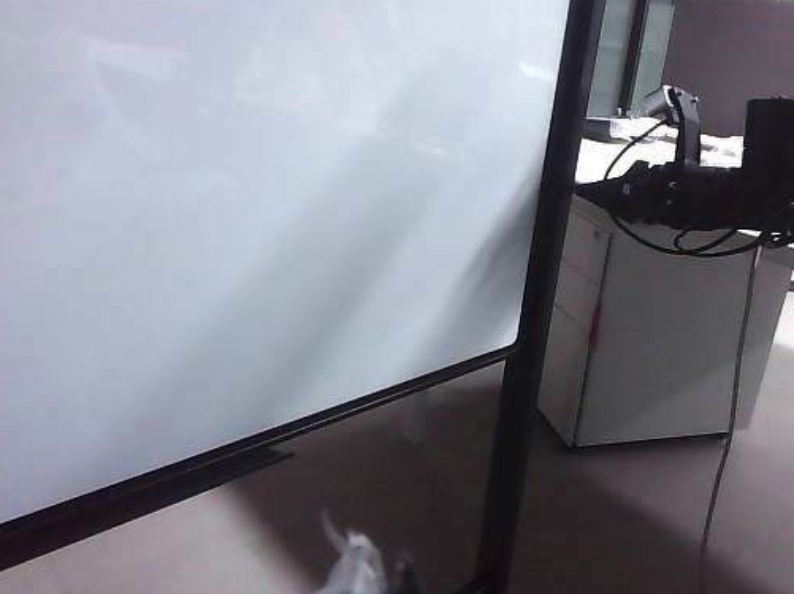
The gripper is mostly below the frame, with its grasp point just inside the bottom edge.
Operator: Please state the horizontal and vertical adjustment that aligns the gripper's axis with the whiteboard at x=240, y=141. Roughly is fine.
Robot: Move 0.13 m left and 0.06 m down.
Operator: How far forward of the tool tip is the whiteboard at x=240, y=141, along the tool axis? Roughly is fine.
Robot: Approximately 0.39 m.
